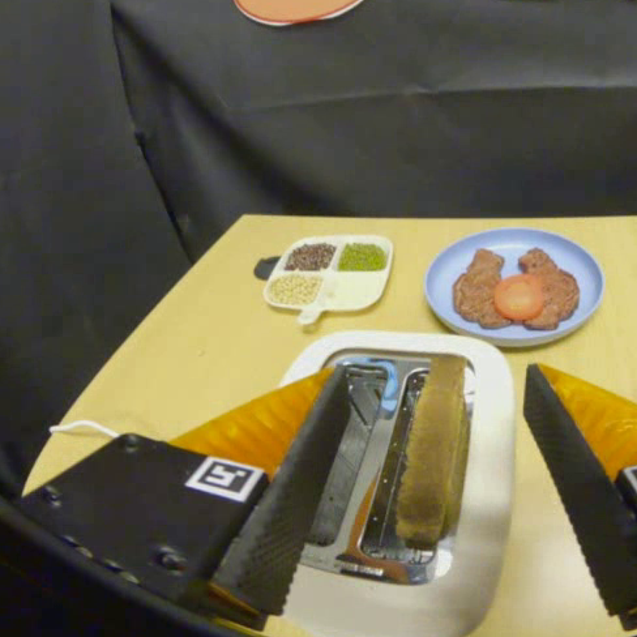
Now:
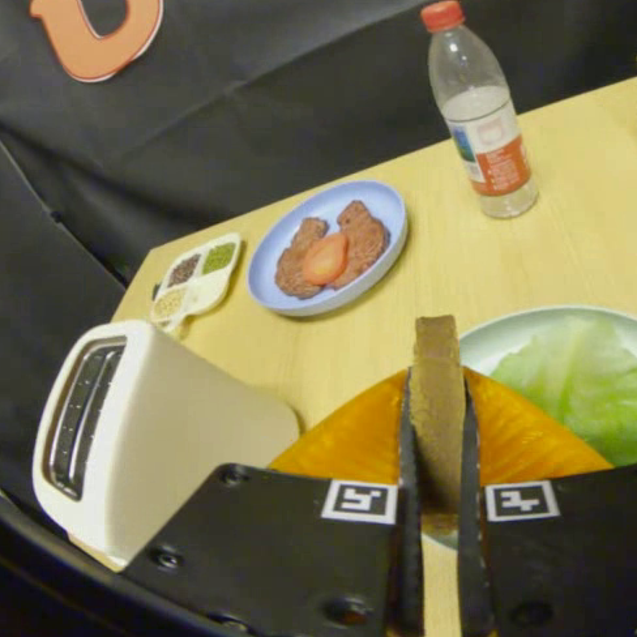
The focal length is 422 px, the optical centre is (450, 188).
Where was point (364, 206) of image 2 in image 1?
[549, 257]
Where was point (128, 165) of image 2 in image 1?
[254, 125]
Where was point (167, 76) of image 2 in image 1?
[350, 54]
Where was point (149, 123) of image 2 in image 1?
[304, 93]
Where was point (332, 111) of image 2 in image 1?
[501, 151]
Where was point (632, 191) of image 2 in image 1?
out of view
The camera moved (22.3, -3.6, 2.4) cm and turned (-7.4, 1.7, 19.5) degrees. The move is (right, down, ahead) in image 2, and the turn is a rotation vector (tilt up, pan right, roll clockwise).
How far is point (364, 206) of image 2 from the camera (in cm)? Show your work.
Match in image 1: (549, 257)
Lens distortion: too large to triangulate
Depth by eye ≈ 49.9 cm
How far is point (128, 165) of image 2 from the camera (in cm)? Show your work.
Match in image 1: (254, 125)
Lens distortion: too large to triangulate
Depth by eye ≈ 64.9 cm
